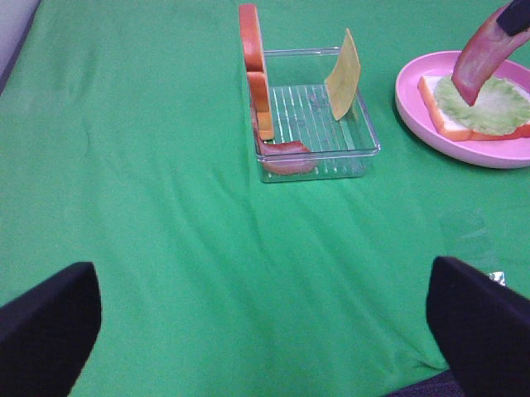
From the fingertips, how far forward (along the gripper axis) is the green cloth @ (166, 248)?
Approximately 25.4 cm

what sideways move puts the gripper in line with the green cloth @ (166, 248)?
9.3 cm left

